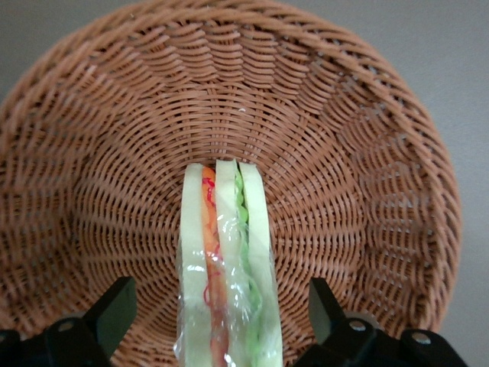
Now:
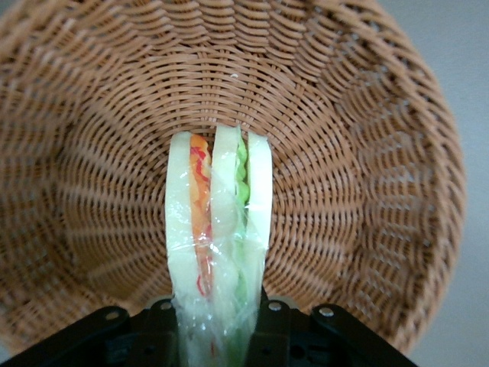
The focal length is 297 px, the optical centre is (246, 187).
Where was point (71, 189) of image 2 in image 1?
[87, 217]
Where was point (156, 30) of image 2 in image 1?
[169, 70]
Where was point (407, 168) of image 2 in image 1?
[406, 195]
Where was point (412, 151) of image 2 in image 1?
[410, 180]
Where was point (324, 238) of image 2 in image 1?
[329, 259]
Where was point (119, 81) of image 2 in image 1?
[133, 116]
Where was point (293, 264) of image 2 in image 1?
[300, 284]
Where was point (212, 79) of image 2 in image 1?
[221, 113]
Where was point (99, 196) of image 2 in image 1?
[114, 224]
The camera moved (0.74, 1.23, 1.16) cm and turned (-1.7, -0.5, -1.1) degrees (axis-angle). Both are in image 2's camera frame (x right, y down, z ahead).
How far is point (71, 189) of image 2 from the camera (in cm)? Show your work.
In image 1: (87, 217)
Lens distortion: small
With the camera's turn undone = (87, 217) rotated by (1.7, 0.5, 1.1) degrees = (90, 205)
Shift in x = 90 − 71 = 19 px
Pixels from centre = 90 − 246 = -156 px
Depth = (focal length × move right − pixels from centre × move ahead) ÷ shift = (297 × 0.74 − (-156) × 1.16) ÷ 19 = (219.78 − (-180.96)) ÷ 19 = 400.74 ÷ 19 = 21.1 cm
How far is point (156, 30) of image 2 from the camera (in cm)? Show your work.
In image 1: (169, 70)
Lens distortion: small
With the camera's turn undone = (169, 70) rotated by (1.7, 0.5, 1.1) degrees = (173, 59)
Shift in y = 59 − 30 = 29 px
Pixels from centre = 59 − 187 = -128 px
Depth = (focal length × move down − pixels from centre × move ahead) ÷ shift = (297 × 1.23 − (-128) × 1.16) ÷ 29 = (365.31 − (-148.48)) ÷ 29 = 513.79 ÷ 29 = 17.7 cm
